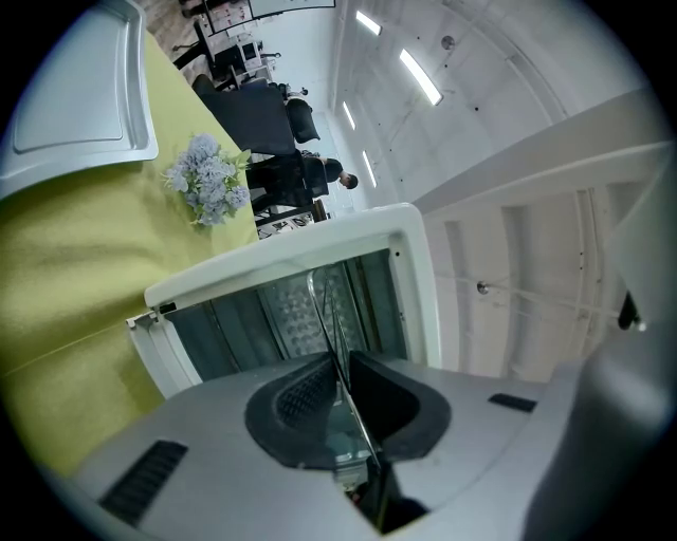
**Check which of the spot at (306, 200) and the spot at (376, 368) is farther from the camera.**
spot at (306, 200)

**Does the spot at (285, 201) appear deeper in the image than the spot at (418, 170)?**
no

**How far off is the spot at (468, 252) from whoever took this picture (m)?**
2.72

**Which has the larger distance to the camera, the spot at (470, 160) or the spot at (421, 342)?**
spot at (470, 160)

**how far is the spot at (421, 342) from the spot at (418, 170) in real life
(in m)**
4.34

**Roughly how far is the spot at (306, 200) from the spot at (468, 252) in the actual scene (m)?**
3.20

